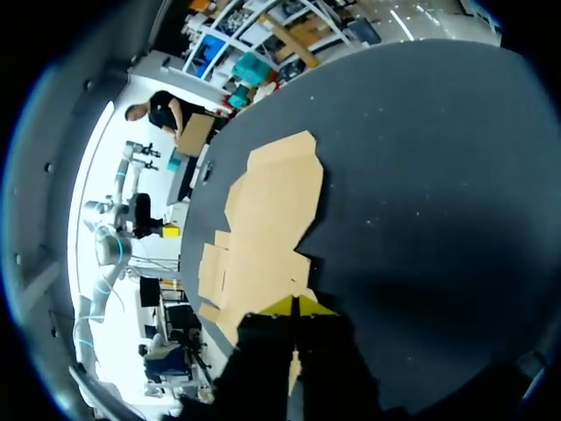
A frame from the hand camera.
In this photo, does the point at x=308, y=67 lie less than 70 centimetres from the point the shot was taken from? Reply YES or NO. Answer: NO.
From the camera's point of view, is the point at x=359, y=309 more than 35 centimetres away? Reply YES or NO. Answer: NO.
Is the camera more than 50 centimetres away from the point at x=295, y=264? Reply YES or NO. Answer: NO.
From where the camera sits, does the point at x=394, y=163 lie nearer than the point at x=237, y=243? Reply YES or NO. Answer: YES.
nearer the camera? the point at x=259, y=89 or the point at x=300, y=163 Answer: The point at x=300, y=163.
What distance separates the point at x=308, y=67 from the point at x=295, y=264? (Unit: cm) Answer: 249.8 centimetres.
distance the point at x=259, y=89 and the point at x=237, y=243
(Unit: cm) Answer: 269.2 centimetres.
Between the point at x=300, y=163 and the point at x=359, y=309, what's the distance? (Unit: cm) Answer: 21.1 centimetres.
